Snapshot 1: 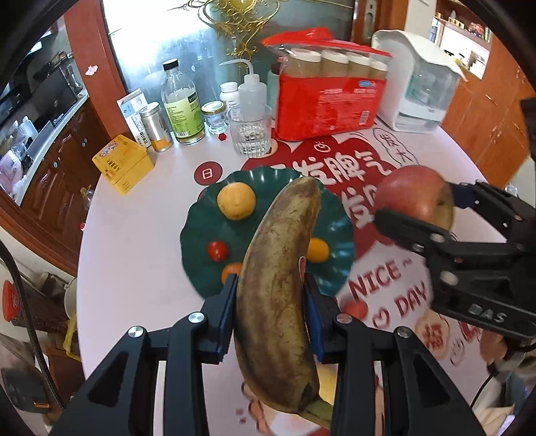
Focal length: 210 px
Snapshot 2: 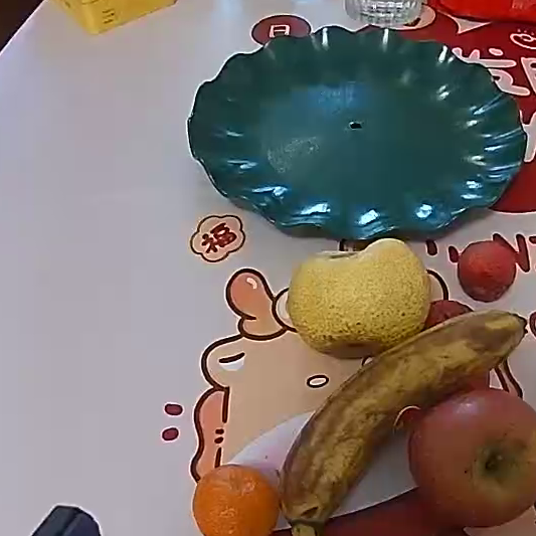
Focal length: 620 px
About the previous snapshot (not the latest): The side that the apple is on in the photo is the right.
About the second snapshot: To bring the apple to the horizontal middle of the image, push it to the left.
